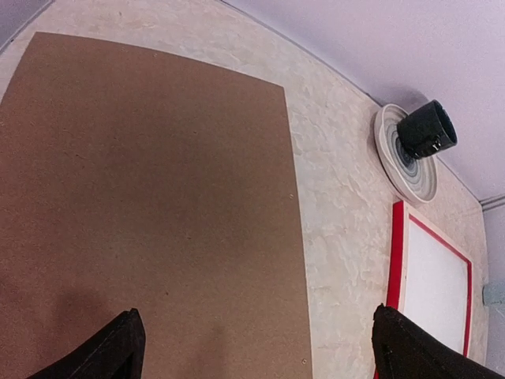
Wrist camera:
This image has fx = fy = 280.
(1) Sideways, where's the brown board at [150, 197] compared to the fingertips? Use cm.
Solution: left: 8.4 cm
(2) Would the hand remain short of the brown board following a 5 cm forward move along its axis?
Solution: yes
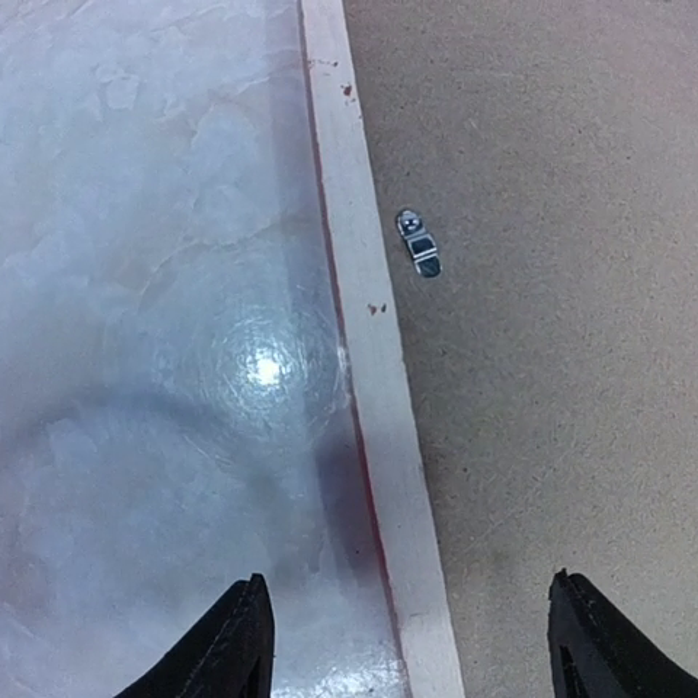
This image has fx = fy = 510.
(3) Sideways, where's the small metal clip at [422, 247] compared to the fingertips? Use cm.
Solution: right: 0.5 cm
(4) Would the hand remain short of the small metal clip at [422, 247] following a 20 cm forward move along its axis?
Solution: no
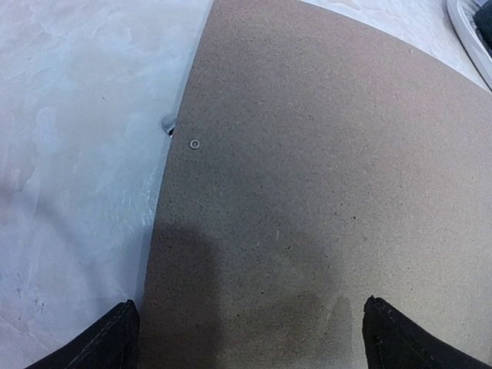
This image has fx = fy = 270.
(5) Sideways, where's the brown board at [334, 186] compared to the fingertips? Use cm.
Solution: right: 4.0 cm
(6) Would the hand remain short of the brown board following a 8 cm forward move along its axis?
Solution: no
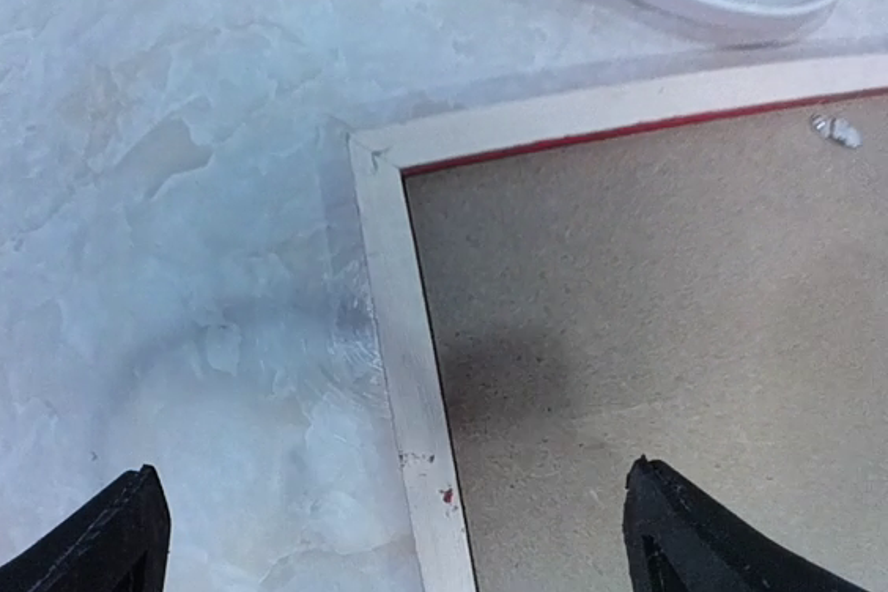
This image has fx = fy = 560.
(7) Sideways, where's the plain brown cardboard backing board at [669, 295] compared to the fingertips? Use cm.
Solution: right: 9.0 cm
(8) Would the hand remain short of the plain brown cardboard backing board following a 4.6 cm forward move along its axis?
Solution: yes
